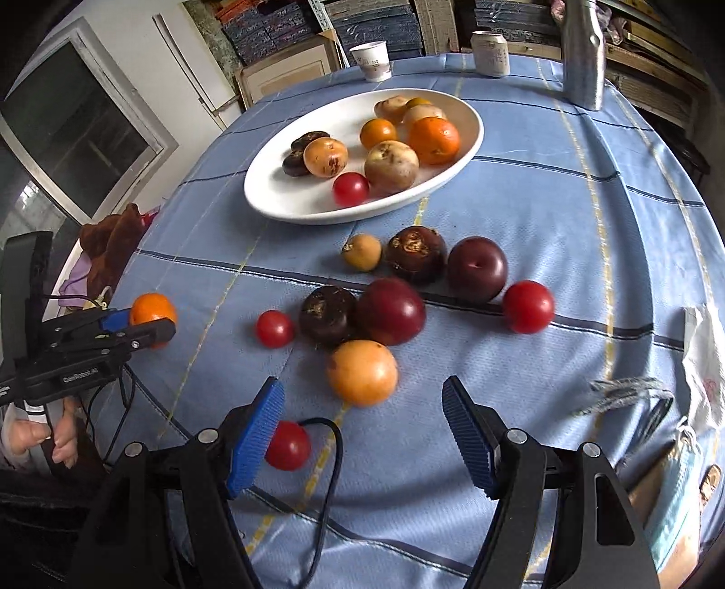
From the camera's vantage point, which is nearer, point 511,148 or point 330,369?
point 330,369

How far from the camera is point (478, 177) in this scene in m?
0.218

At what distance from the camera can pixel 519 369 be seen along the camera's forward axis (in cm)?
14.2

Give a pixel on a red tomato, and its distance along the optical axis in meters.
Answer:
(288, 445), 0.140 meters

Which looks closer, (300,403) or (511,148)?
(300,403)

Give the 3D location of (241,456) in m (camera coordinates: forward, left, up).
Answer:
(0.071, 0.038, -0.045)

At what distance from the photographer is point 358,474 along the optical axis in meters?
0.143

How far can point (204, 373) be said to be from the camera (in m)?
0.211

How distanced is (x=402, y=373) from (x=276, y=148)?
0.310m

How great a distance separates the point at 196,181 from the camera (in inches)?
16.35

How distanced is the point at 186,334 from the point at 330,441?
18.8 centimetres

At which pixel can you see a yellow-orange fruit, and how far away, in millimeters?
[363, 373], 142 millimeters

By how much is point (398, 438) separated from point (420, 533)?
0.196ft

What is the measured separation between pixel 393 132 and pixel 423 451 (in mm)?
269

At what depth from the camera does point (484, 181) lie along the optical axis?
214 millimetres

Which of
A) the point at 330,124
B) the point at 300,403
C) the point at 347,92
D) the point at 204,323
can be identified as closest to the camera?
the point at 300,403

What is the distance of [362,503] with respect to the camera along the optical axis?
0.436 ft

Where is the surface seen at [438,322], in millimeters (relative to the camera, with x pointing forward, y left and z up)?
(171, -46, -8)

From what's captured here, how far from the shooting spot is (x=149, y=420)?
0.208 metres
